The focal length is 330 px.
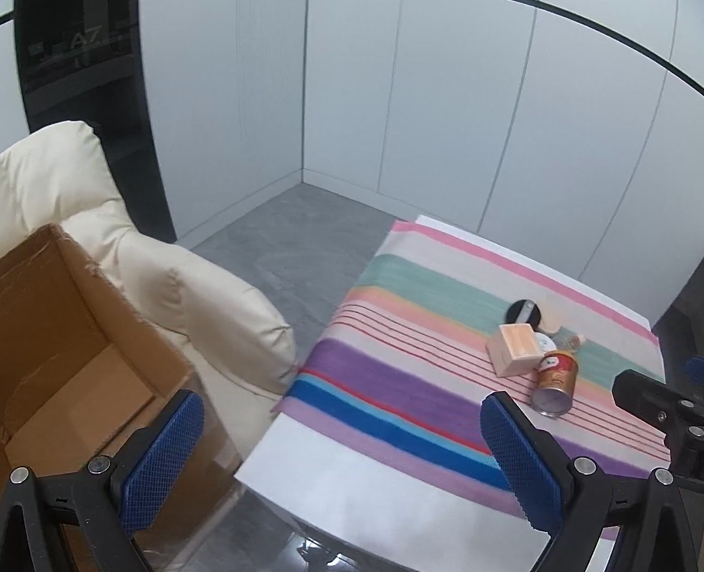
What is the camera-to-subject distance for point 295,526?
1.879 ft

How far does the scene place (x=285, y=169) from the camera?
58.50 inches

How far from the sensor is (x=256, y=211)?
1416 mm

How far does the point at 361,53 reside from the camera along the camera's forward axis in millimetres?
1070

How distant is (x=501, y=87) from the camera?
2.926 feet

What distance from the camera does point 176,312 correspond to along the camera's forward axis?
1.298ft

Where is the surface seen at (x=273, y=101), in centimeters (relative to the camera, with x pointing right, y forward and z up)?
(-31.6, 120.2, 77.0)

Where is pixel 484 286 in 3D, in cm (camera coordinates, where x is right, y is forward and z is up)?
(20.7, 49.2, 0.1)

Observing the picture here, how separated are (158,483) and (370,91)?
4.512 ft

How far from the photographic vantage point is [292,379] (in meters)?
0.37

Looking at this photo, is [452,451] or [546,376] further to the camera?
[546,376]

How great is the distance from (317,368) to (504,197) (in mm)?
1069

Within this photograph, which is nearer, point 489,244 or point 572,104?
point 489,244

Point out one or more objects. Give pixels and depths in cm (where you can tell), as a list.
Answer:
- open cardboard box [24,334]
- black pillar [89,69]
- cream armchair [213,307]: 34.9 cm
- can [555,380]: 31.5 cm

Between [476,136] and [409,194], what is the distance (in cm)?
40.2

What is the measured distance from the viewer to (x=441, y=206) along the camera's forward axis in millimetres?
1310

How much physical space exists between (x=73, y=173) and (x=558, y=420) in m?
0.76

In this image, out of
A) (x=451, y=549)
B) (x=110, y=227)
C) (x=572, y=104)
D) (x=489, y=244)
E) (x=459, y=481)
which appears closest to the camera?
(x=451, y=549)
